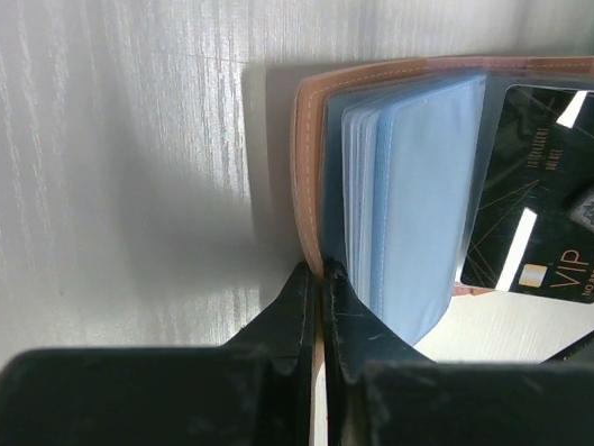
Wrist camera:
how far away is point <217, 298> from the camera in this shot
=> 0.136 m
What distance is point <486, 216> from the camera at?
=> 0.161 m
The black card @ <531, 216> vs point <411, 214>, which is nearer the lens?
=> point <411, 214>
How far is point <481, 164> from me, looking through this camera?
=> 0.153 m
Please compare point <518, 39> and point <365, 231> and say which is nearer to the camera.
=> point <365, 231>
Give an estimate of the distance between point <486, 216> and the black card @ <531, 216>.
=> 0.016 m
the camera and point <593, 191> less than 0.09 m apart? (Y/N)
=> N
